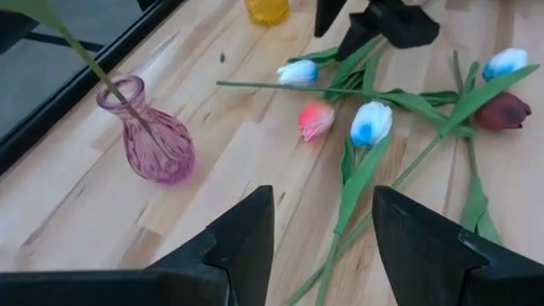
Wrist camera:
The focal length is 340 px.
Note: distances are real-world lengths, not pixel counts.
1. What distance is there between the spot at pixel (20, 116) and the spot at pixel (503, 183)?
217.0 cm
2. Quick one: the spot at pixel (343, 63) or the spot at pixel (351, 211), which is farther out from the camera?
the spot at pixel (343, 63)
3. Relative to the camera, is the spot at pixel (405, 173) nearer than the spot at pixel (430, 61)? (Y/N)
Y
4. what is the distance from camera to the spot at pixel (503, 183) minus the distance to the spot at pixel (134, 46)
-21.7 cm
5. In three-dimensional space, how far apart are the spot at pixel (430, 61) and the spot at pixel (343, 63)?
10.5 cm
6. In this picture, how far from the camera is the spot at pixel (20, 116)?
182.6 cm
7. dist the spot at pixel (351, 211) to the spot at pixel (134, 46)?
40.3 cm
